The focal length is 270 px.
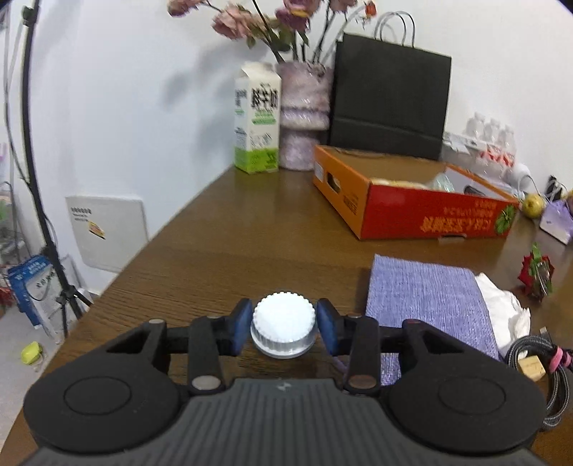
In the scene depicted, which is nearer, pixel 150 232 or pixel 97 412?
pixel 97 412

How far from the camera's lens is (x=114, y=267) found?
36.76 inches

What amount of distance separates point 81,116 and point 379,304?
102.3 cm

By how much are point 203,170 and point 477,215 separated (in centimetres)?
67.4

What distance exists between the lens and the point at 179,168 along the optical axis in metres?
0.722

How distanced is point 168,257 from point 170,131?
22.32 inches

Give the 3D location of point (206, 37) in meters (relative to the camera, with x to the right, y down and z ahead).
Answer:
(-0.209, -0.532, 0.535)

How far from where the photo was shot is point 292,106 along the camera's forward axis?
19.64 inches

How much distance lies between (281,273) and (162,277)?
4.41 inches

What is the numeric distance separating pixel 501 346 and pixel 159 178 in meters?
0.863

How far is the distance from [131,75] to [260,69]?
45.2 centimetres

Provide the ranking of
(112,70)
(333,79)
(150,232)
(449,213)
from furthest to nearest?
(150,232) > (112,70) > (333,79) > (449,213)

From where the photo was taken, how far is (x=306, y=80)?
472 millimetres

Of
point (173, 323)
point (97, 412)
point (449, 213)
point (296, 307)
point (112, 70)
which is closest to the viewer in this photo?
point (97, 412)

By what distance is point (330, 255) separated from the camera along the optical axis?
11.12 inches

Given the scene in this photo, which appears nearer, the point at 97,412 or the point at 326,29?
the point at 97,412

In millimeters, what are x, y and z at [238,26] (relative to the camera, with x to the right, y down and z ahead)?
(-81, -365, 348)

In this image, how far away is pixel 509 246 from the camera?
0.334 meters

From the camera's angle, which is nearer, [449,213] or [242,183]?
[449,213]

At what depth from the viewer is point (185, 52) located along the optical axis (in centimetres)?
55.8

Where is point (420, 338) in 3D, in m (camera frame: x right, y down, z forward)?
(0.047, 0.035, 0.080)

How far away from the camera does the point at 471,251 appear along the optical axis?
30.8 cm

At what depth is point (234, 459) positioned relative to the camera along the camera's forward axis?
0.035m
